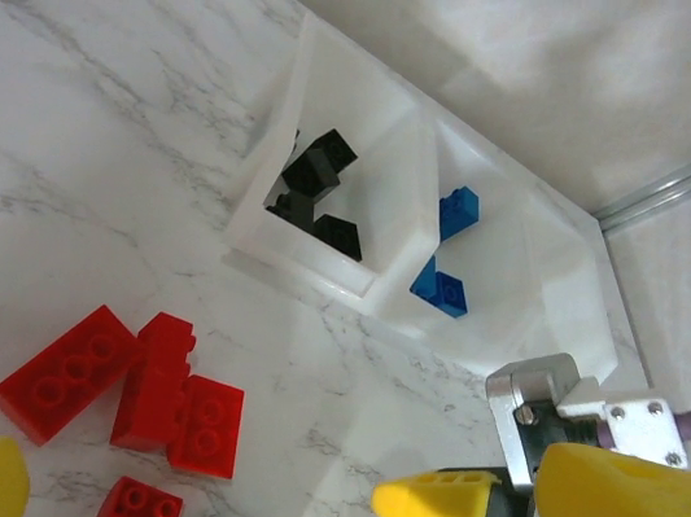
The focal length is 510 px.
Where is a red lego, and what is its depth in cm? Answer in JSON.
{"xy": [57, 385], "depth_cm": 22.6}
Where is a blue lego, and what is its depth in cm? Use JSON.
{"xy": [456, 207], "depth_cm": 44.5}
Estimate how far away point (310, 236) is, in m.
0.32
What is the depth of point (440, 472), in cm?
26.5
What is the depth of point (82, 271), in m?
0.27
